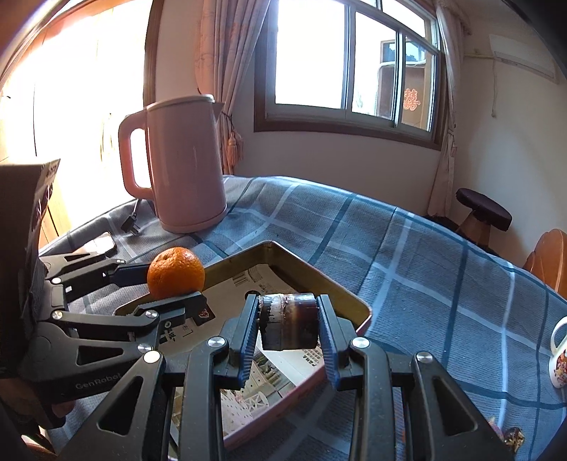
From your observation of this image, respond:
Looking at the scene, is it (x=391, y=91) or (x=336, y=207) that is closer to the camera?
(x=336, y=207)

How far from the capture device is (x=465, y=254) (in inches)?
9.38

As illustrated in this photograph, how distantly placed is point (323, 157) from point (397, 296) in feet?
3.791

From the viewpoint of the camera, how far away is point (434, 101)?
1.356 metres

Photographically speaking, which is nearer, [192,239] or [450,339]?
[450,339]

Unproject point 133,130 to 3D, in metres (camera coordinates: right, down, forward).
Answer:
(-0.255, -0.190, 0.260)

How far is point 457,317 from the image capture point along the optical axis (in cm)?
20.0

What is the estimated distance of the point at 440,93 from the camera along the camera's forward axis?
1.289m

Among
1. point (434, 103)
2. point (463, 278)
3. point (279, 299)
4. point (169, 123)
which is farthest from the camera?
point (434, 103)

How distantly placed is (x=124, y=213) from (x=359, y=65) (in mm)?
1567

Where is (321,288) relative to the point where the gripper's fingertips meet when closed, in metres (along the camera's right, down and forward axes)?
(0.035, 0.009, 0.088)

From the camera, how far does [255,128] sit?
0.978 m

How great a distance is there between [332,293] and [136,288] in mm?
241

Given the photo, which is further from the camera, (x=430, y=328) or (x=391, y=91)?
(x=391, y=91)

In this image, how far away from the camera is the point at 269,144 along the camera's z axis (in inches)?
41.54

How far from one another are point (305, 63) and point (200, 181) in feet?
3.768

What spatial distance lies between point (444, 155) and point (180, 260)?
2.379 meters

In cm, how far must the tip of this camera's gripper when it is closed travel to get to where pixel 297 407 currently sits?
9.7

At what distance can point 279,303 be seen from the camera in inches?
4.38

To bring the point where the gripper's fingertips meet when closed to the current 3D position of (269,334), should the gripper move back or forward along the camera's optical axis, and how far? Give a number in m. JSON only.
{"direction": "back", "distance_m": 0.024}

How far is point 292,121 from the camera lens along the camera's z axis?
103.1cm

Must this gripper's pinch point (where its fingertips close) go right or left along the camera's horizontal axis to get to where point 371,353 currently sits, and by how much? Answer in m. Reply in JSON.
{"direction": "right", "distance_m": 0.031}

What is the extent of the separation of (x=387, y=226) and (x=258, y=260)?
0.635 ft

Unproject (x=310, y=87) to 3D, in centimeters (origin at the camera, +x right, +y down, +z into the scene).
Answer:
(14.8, -93.1, 104.0)

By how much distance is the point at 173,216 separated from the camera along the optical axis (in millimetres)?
339

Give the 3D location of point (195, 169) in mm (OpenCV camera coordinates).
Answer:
(-148, -121, 318)

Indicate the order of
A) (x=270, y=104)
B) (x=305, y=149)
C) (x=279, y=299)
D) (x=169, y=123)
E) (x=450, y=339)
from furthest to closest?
(x=305, y=149) → (x=270, y=104) → (x=169, y=123) → (x=450, y=339) → (x=279, y=299)
